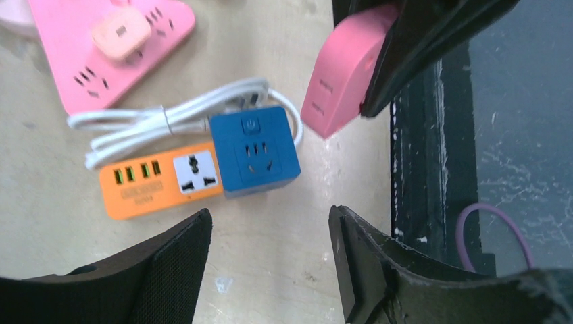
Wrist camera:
1. Someone behind the camera has a finger on the orange power strip near <161, 180>. Should I tell them to slide it left or right to reach the blue socket block near <259, 167>?
Right.
2. Approaching the blue socket block near <259, 167> to sweep it apart from the orange power strip near <161, 180>: come at it from the right or left, in camera terms?
Left.
3. If you guide a person sharing the camera's view toward the pink slab near <94, 80> by clock directions, with 12 straight ahead, is it closer to 9 o'clock or 3 o'clock?
9 o'clock.
